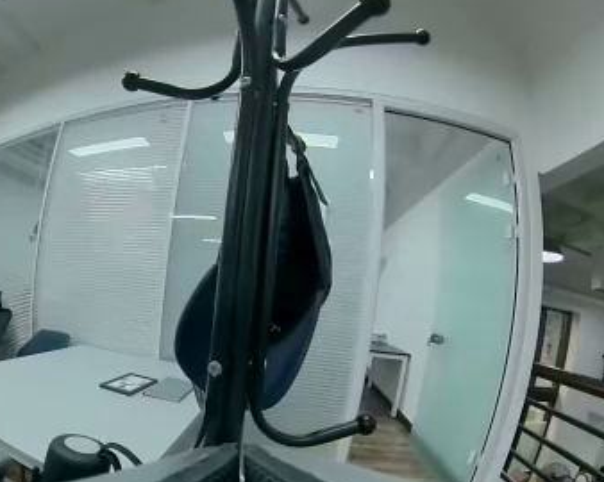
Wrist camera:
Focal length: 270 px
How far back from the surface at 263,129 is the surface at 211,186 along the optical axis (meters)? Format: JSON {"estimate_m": 1.26}
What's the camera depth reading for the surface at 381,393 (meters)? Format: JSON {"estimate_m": 3.23}
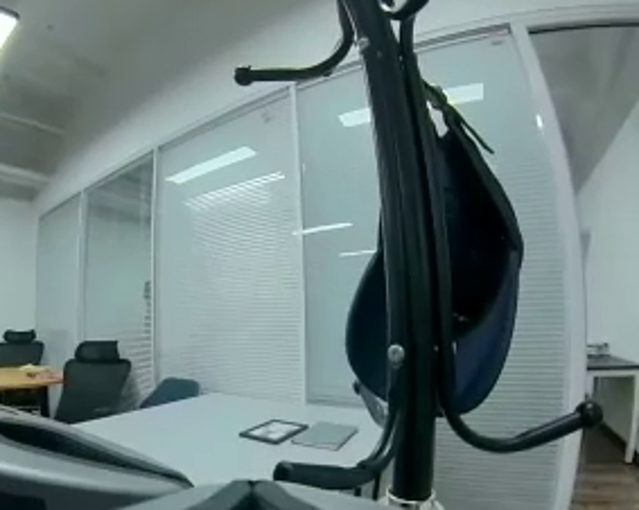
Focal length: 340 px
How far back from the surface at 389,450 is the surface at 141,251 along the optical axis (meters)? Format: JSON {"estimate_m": 2.02}
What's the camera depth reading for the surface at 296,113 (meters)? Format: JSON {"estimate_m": 1.79}
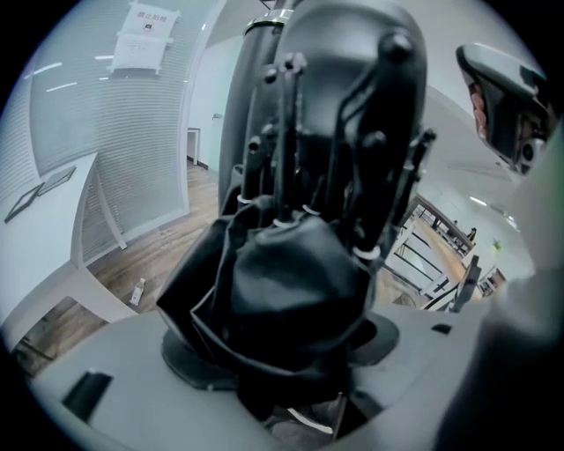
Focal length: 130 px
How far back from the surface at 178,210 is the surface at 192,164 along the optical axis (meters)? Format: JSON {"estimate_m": 1.29}
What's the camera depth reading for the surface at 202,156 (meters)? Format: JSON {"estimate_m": 2.29}
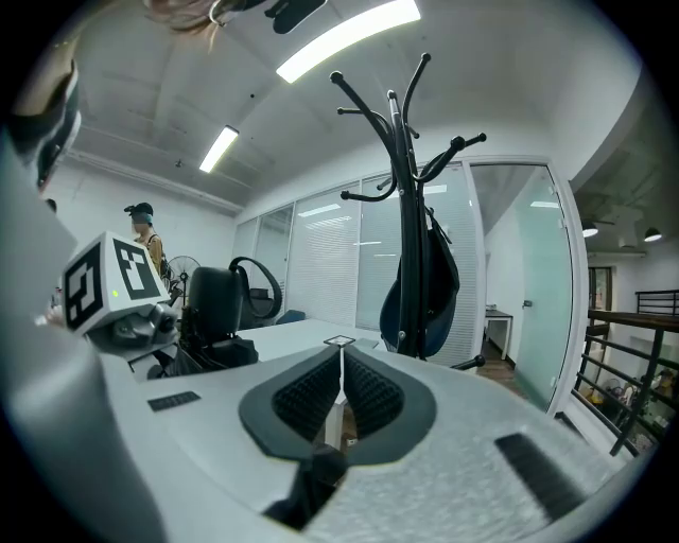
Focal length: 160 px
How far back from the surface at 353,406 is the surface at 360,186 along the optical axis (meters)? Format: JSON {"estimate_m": 1.65}
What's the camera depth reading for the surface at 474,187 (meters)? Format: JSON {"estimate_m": 1.11}
